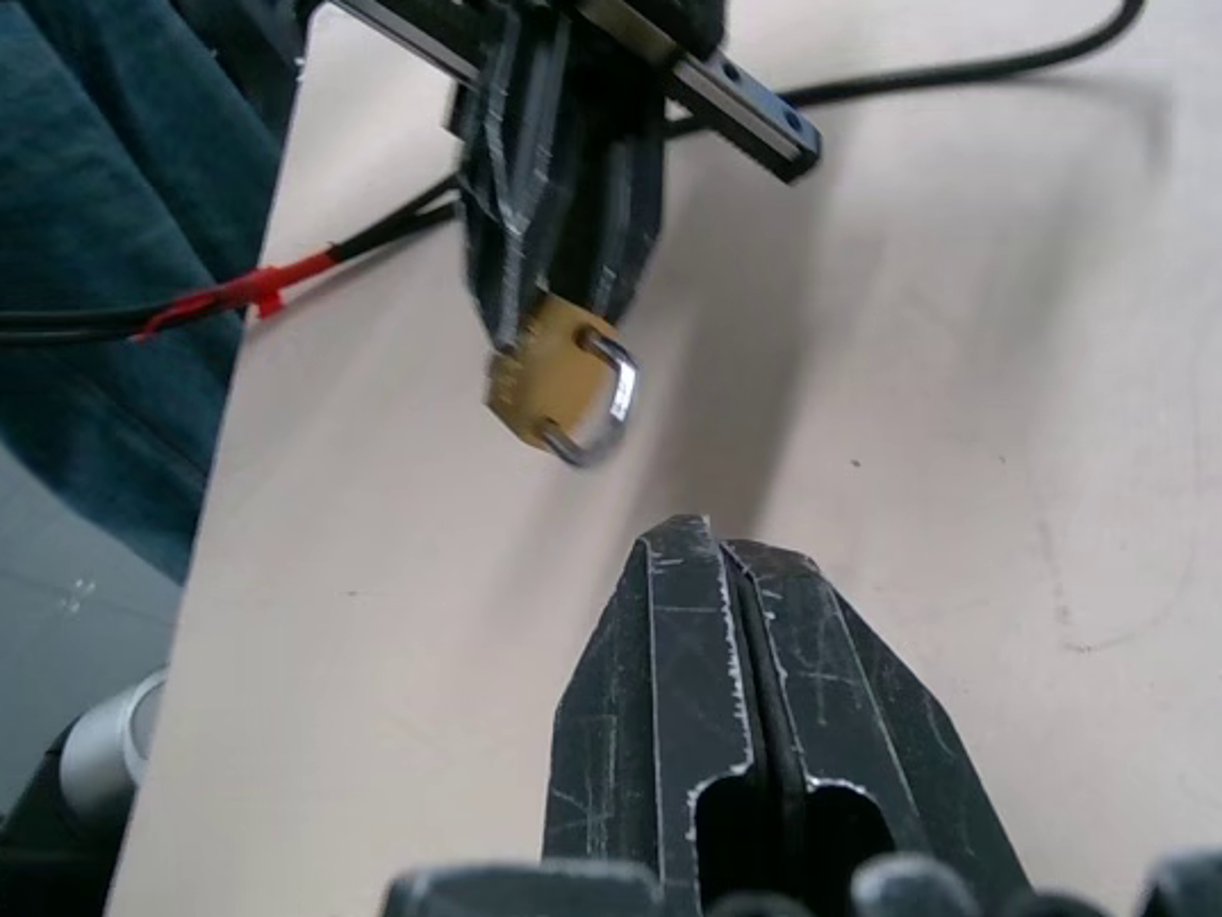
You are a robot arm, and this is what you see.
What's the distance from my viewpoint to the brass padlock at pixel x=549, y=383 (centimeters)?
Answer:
15.5
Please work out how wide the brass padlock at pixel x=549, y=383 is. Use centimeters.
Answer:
2.3
